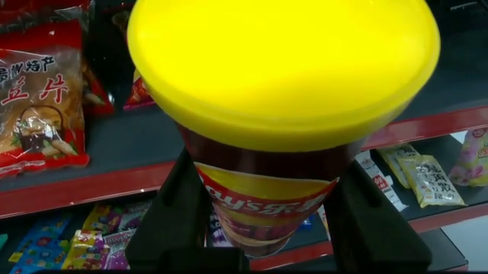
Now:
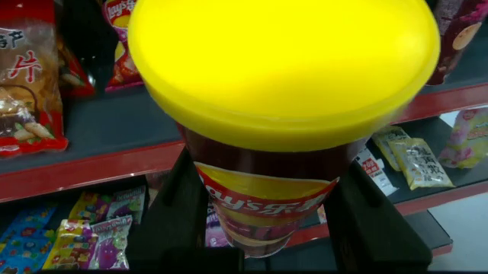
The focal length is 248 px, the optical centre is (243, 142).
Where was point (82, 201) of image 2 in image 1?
[95, 212]
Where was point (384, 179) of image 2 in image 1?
[393, 196]
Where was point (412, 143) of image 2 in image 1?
[422, 160]
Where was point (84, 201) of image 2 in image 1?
[97, 212]
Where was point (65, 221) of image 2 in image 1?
[78, 232]
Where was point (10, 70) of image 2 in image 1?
[41, 92]
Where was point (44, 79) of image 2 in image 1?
[70, 99]
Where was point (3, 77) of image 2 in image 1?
[35, 98]
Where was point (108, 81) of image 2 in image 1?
[126, 100]
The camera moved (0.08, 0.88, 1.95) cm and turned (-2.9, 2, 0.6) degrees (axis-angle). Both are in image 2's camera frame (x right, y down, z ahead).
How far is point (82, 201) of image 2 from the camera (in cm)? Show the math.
In image 1: (95, 212)
Lens distortion: small
Corrected for the turn = (95, 212) rotated by (2.9, -2, -0.6) degrees = (86, 202)
Shift in x = 86 - 82 = 4 px, too small to triangulate
Depth by eye ≈ 75.8 cm
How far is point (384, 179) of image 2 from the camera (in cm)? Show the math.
In image 1: (393, 196)
Lens distortion: small
Corrected for the turn = (393, 196) rotated by (2.9, -2, -0.6) degrees = (381, 181)
Shift in x = 381 - 384 = -3 px, too small to triangulate
Depth by eye ≈ 74.5 cm
